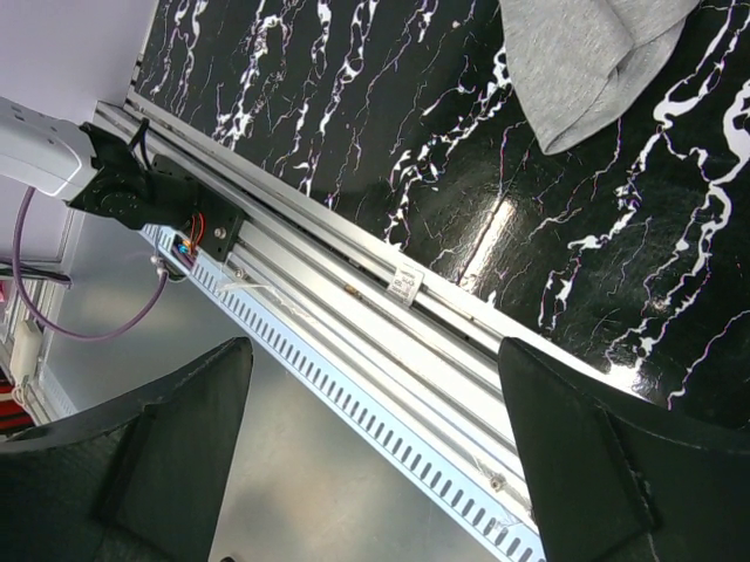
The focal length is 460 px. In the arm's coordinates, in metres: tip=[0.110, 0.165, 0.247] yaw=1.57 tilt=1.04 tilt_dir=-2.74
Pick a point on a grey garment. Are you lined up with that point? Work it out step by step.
Grey garment: pixel (584, 57)
Going straight down, the gripper lands at: (552, 323)
Error right in the picture ≈ 0.032 m
Error up in the picture ≈ 0.186 m
Picture right, in the arm's axes = (cos(yaw), sin(yaw)) = (cos(1.57), sin(1.57)) = (0.001, 1.000)
Picture up, in the arm's axes = (-sin(yaw), cos(yaw)) = (-1.000, 0.001)
Move = error right · picture right + error up · picture up = 0.032 · (0.001, 1.000) + 0.186 · (-1.000, 0.001) = (-0.186, 0.032) m
Goal = tip + move = (0.110, 0.165) + (-0.186, 0.032) = (-0.076, 0.197) m
Length of the move = √((-0.186)² + 0.032²) = 0.189 m
Lined up (within 0.02 m)? 0.189 ≥ 0.02, so no
